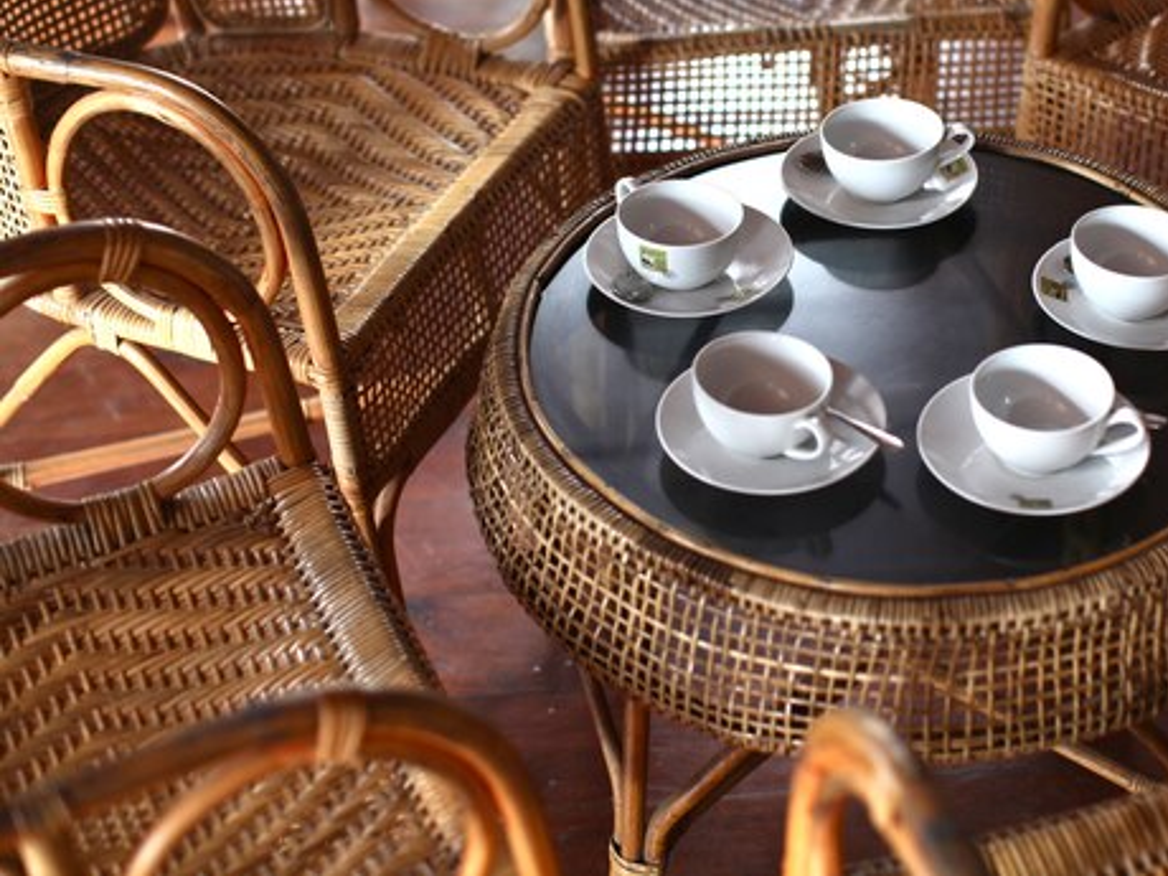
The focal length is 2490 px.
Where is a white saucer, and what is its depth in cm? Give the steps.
Position in the image: (1009, 486)
Opposite edges: (917, 438), (1121, 493)
Apparent size = sqrt((1121 - 917)**2 + (493 - 438)**2) = 211 px
True size ~ 13.6 cm
Depth = focal length * true size / apparent size = 2490 * 13.6 / 211 = 160.5 cm
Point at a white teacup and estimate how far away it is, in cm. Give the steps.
Position in the image: (1049, 410)
Opposite edges: (973, 389), (1146, 432)
Apparent size = sqrt((1146 - 973)**2 + (432 - 389)**2) = 178 px
True size ~ 11.7 cm
Depth = focal length * true size / apparent size = 2490 * 11.7 / 178 = 163.7 cm
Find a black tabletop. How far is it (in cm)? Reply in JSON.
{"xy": [910, 361], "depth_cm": 172.2}
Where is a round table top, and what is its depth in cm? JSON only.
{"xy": [887, 529], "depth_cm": 158.7}
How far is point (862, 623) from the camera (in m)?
1.533
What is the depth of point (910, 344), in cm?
173.9
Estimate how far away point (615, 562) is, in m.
1.586
